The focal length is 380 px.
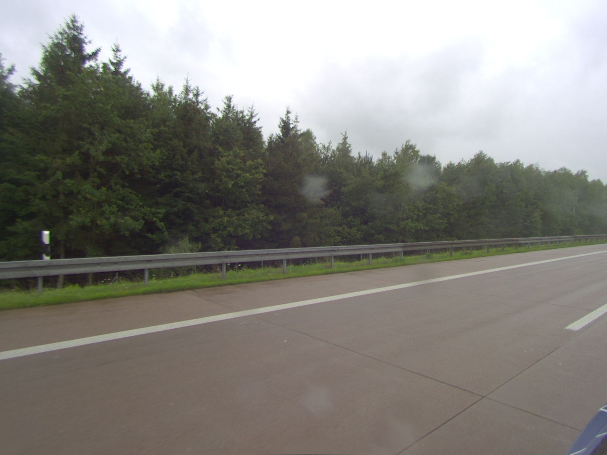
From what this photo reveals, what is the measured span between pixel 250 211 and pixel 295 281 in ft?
55.2

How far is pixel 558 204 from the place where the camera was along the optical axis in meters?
70.6

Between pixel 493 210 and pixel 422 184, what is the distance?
17.7 metres

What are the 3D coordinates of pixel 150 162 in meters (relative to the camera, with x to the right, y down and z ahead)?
(-8.59, -3.54, 21.27)

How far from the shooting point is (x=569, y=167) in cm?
7355

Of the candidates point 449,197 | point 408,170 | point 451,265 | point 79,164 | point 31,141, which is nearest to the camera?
point 451,265

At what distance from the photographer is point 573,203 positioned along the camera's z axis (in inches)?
2985

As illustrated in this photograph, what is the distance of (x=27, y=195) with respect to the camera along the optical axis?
763 inches

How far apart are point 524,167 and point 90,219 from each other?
79.7m

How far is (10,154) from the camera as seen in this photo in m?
20.6

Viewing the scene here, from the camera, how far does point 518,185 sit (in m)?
64.0

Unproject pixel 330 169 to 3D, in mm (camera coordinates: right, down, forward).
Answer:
(2994, -6268, 41906)

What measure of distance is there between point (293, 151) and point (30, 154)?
59.8 ft

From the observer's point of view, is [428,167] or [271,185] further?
[428,167]

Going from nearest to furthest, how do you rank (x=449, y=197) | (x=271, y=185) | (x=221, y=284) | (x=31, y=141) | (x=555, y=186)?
(x=221, y=284) → (x=31, y=141) → (x=271, y=185) → (x=449, y=197) → (x=555, y=186)

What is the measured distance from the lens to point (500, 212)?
55926 millimetres

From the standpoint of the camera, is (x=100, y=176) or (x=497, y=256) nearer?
(x=497, y=256)

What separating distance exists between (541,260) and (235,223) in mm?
17275

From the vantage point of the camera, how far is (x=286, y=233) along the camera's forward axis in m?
29.8

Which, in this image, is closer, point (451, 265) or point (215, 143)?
point (451, 265)

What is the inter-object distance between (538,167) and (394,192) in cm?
4555

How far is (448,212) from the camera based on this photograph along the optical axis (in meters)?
45.7

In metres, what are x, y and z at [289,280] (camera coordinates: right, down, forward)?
(-0.35, 1.33, 9.81)
